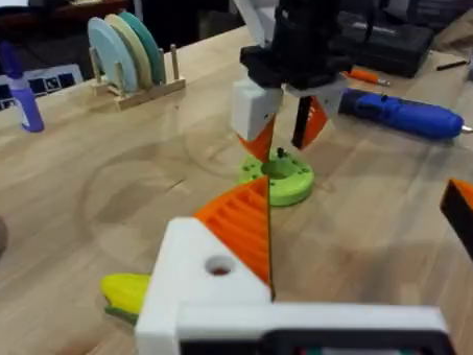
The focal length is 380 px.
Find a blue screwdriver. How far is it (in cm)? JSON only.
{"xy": [397, 115], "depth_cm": 56.4}
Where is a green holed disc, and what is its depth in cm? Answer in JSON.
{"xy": [278, 180], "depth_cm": 43.5}
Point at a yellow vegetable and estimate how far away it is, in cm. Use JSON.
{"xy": [126, 290], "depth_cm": 30.1}
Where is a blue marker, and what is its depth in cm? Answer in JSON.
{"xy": [19, 89], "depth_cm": 49.2}
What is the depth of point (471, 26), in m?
0.96
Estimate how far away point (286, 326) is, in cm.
9.8
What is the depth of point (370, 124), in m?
0.59
